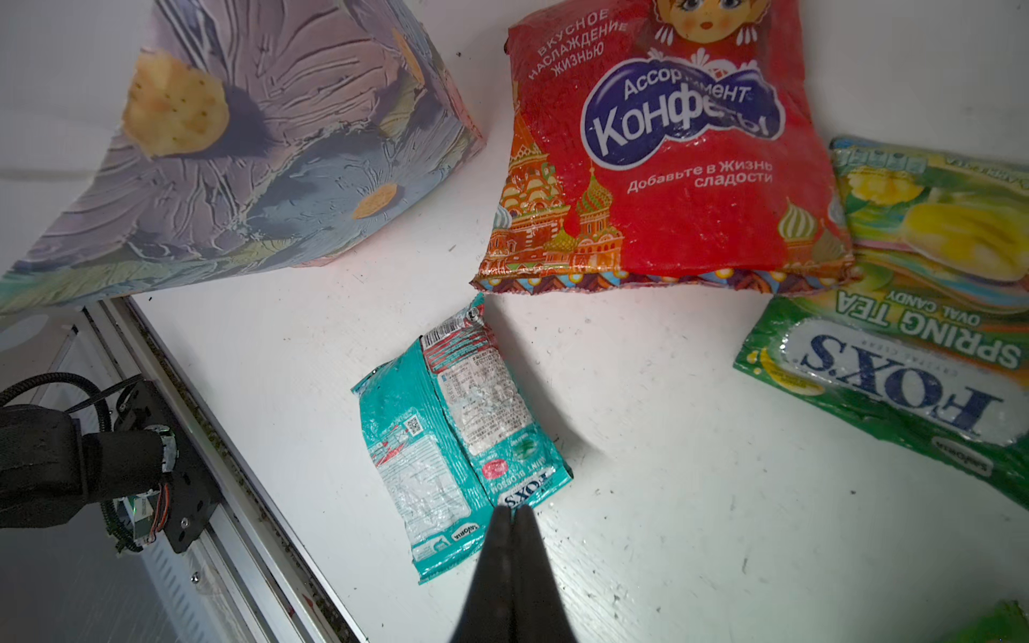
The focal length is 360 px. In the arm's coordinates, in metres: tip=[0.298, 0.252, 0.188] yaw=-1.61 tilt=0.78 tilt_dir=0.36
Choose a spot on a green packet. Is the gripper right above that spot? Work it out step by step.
Green packet: at (906, 349)
Spot straight below the gripper: (602, 456)
Error right in the picture ≈ 0.159 m
Error up in the picture ≈ 0.057 m
Picture right, in the arm's axes = (cos(yaw), sin(yaw)) = (cos(-1.61), sin(-1.61)) = (-0.039, -0.999)
Picture up, in the arm's axes = (-sin(yaw), cos(yaw)) = (0.999, -0.039)
Move = error right × picture right + error up × picture up = 0.159 × (-0.039, -0.999) + 0.057 × (0.999, -0.039) = (0.051, -0.161) m
Target = tip + move = (0.298, 0.252) + (0.051, -0.161) = (0.349, 0.091) m
Length of the move = √(0.051² + (-0.161)²) = 0.169 m
Lined up (within 0.02 m)? 0.169 ≥ 0.02, so no
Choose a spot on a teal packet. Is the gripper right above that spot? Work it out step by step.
Teal packet: at (462, 451)
Spot straight below the gripper: (602, 456)
Error right in the picture ≈ -0.086 m
Error up in the picture ≈ 0.002 m
Picture right, in the arm's axes = (cos(yaw), sin(yaw)) = (cos(-1.61), sin(-1.61)) = (-0.039, -0.999)
Picture up, in the arm's axes = (-sin(yaw), cos(yaw)) = (0.999, -0.039)
Move = error right × picture right + error up × picture up = -0.086 × (-0.039, -0.999) + 0.002 × (0.999, -0.039) = (0.005, 0.086) m
Target = tip + move = (0.298, 0.252) + (0.005, 0.086) = (0.303, 0.338) m
Length of the move = √(0.005² + 0.086²) = 0.086 m
Lined up (within 0.02 m)? 0.086 ≥ 0.02, so no
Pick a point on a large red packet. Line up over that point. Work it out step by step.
Large red packet: at (670, 170)
Spot straight below the gripper: (602, 456)
Error right in the picture ≈ 0.056 m
Error up in the picture ≈ 0.157 m
Picture right, in the arm's axes = (cos(yaw), sin(yaw)) = (cos(-1.61), sin(-1.61)) = (-0.039, -0.999)
Picture up, in the arm's axes = (-sin(yaw), cos(yaw)) = (0.999, -0.039)
Move = error right × picture right + error up × picture up = 0.056 × (-0.039, -0.999) + 0.157 × (0.999, -0.039) = (0.155, -0.062) m
Target = tip + move = (0.298, 0.252) + (0.155, -0.062) = (0.453, 0.190) m
Length of the move = √(0.155² + (-0.062)²) = 0.167 m
Lined up before the move (within 0.02 m)? 0.167 ≥ 0.02, so no
